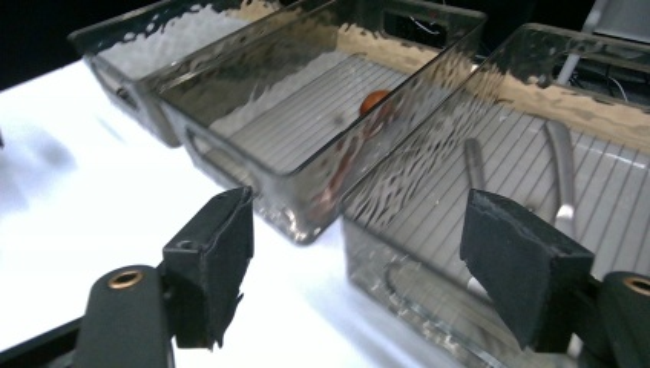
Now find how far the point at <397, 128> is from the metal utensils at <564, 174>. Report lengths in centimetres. 14.0 cm.
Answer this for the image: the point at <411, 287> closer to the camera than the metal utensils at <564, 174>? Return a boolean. True
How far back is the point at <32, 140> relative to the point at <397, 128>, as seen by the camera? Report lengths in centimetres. 9.8 cm.
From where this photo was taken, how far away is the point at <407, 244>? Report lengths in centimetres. 23.6 cm.
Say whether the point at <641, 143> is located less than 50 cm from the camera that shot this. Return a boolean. True
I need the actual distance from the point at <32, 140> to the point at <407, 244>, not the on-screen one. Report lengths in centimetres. 40.9 cm.
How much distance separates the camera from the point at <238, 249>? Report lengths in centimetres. 8.4 cm.
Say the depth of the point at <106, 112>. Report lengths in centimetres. 38.6 cm.
